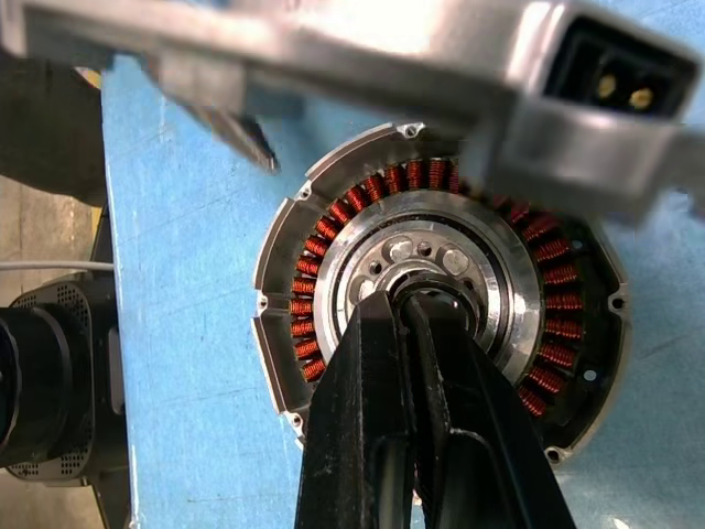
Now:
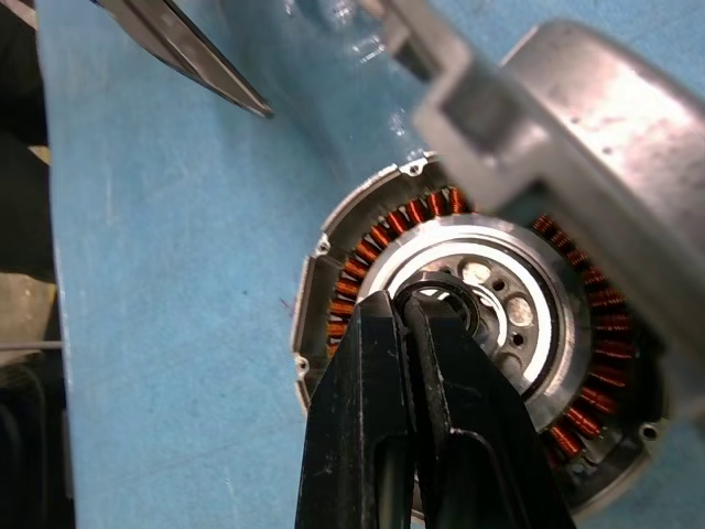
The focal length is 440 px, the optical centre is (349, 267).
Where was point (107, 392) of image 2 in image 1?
[157, 317]
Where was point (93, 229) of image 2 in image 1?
[143, 149]
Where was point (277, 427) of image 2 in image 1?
hidden
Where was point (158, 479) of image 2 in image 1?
[206, 407]
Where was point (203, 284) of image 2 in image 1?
[259, 214]
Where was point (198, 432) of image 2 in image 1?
[249, 365]
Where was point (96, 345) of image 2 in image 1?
[146, 269]
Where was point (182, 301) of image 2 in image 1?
[236, 230]
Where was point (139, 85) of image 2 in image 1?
out of view
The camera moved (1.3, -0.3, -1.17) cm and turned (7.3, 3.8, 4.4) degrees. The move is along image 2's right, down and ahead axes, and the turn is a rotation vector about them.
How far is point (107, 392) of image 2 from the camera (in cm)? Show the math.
In image 1: (157, 317)
Lens distortion: small
With the camera's turn undone = (157, 317) rotated by (-7.3, -3.8, -4.4) degrees = (123, 394)
Disparity in x = 123 − 107 = 16 px
Pixels from centre = 123 − 349 = -226 px
Depth = (focal length × move right − pixels from centre × move ahead) / disparity = (440 × 1.3 − (-226) × (-1.17)) / 16 = (572 − 264.42) / 16 = 307.58 / 16 = 19.2 cm
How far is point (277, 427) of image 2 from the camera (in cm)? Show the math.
In image 1: hidden, so can't triangulate
Depth ≈ 15.1 cm
